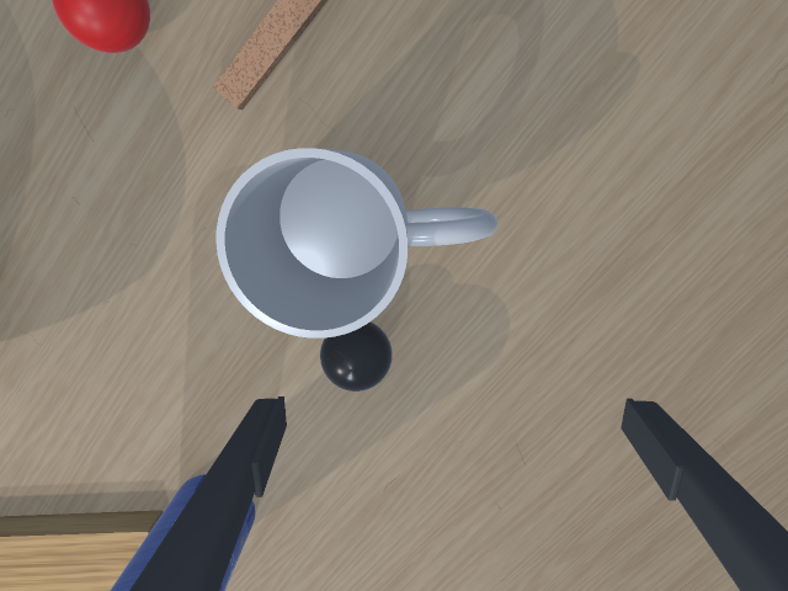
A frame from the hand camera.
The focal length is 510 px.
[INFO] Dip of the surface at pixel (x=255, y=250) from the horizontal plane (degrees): 89
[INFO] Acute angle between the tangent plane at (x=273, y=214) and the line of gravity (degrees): 2
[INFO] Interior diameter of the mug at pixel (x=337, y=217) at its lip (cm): 6.9
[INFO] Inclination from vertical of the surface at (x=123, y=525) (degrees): 0
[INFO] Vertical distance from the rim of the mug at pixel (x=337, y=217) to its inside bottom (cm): 8.0
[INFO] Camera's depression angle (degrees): 73
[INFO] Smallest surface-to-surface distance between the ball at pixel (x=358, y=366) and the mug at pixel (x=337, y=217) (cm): 1.6
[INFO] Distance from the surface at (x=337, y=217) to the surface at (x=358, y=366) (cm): 8.2
